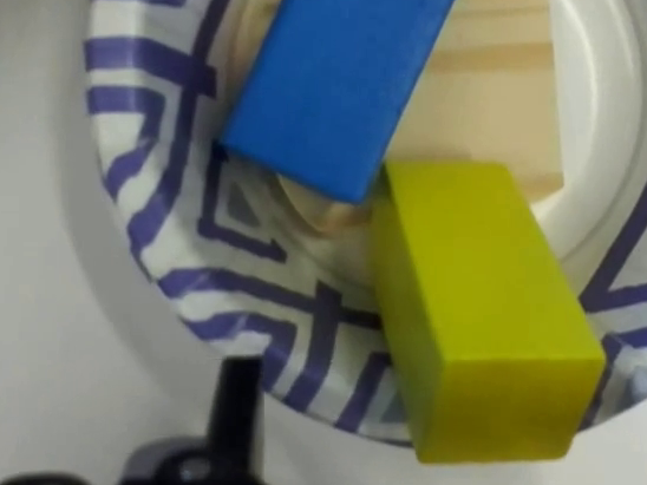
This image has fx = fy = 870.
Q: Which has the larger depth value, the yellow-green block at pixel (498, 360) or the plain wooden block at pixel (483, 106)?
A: The plain wooden block
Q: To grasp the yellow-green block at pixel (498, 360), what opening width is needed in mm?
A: ~38 mm
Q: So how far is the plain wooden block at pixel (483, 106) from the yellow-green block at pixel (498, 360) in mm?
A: ~75 mm
